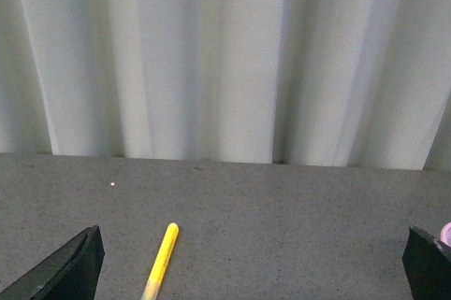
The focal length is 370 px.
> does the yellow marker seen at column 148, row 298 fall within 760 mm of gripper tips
Yes.
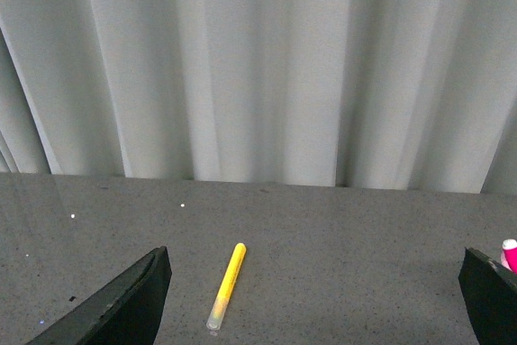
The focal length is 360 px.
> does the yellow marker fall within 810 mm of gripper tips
Yes.
